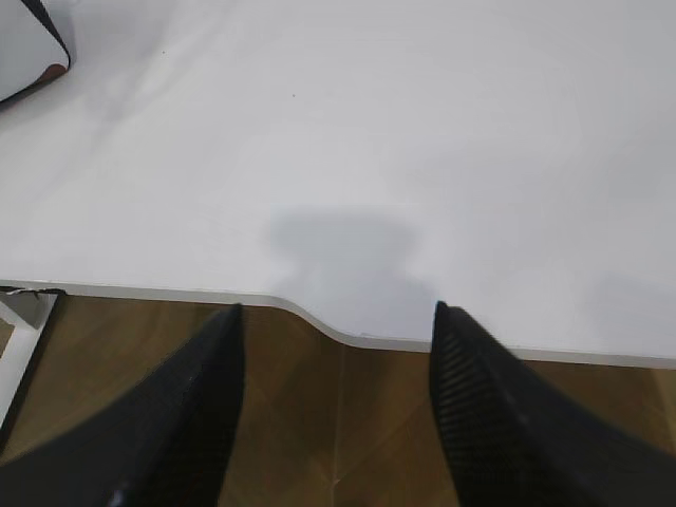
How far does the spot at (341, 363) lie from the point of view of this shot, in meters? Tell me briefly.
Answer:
Along the camera's viewing axis, the spot at (341, 363) is 1.195 meters out.
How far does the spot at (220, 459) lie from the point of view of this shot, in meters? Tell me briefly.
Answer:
Along the camera's viewing axis, the spot at (220, 459) is 0.101 meters out.
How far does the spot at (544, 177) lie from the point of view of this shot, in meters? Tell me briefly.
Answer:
Along the camera's viewing axis, the spot at (544, 177) is 0.390 meters out.
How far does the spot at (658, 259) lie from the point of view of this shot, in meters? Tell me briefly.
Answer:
Along the camera's viewing axis, the spot at (658, 259) is 0.351 meters out.
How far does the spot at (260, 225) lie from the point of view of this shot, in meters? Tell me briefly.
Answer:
Along the camera's viewing axis, the spot at (260, 225) is 0.371 meters out.
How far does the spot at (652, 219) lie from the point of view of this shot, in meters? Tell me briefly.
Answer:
Along the camera's viewing axis, the spot at (652, 219) is 0.368 meters out.
